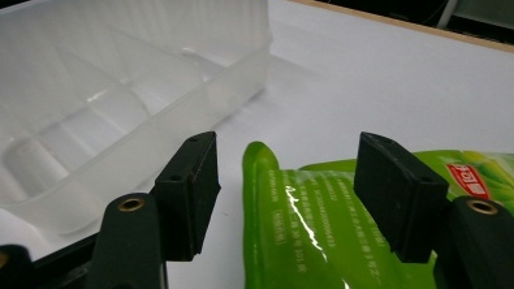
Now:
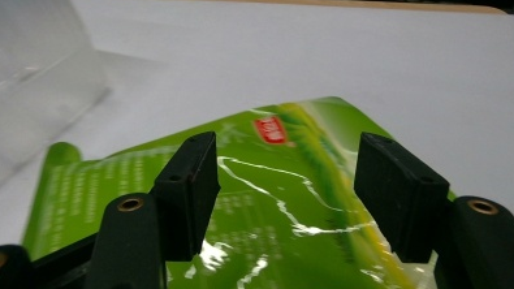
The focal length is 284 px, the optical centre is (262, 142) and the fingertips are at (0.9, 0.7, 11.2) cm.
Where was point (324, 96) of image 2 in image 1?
[509, 153]
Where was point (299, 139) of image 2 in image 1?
[507, 201]
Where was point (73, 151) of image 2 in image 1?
[268, 154]
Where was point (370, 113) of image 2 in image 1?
out of view
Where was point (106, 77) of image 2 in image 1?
[266, 78]
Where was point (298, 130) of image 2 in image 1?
[503, 189]
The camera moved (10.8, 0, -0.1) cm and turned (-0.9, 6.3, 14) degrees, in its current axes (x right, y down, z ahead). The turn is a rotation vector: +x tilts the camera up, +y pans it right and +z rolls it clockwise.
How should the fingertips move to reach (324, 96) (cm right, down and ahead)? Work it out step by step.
Match in image 1: (509, 153)
Lens distortion: small
Corrected for the turn = (509, 153) rotated by (0.9, -6.3, -14) degrees = (455, 96)
Disparity in x = 455 - 324 = 131 px
Pixels from centre = 455 - 262 = 193 px
Depth = (focal length * move right - pixels from centre * move ahead) / disparity = (284 * 10.8 - 193 * (-0.1)) / 131 = (3067.2 - (-19.3)) / 131 = 3086.5 / 131 = 23.6 cm
Right of the camera = (x - centre x) * depth / focal length = (324 - 262) * 23.6 / 284 = 5.2 cm
Down from the camera = (y - centre y) * depth / focal length = (96 - 142) * 23.6 / 284 = -3.8 cm
Offset = (right, down, depth) - fingertips = (5.2, -3.8, 23.6) - (0.9, 0.7, 11.2) = (4.3, -4.5, 12.4) cm
Between the fingers? no
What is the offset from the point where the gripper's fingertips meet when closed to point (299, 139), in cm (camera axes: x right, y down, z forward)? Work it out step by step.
Match in image 1: (507, 201)
Lens distortion: small
Corrected for the turn = (507, 201) rotated by (0.9, -6.3, -14) degrees = (463, 139)
Disparity in x = 463 - 299 = 164 px
Pixels from centre = 463 - 262 = 201 px
Depth = (focal length * move right - pixels from centre * move ahead) / disparity = (284 * 10.8 - 201 * (-0.1)) / 164 = (3067.2 - (-20.1)) / 164 = 3087.3 / 164 = 18.8 cm
Right of the camera = (x - centre x) * depth / focal length = (299 - 262) * 18.8 / 284 = 2.4 cm
Down from the camera = (y - centre y) * depth / focal length = (139 - 142) * 18.8 / 284 = -0.2 cm
Offset = (right, down, depth) - fingertips = (2.4, -0.2, 18.8) - (0.9, 0.7, 11.2) = (1.5, -0.9, 7.6) cm
Between the fingers? no
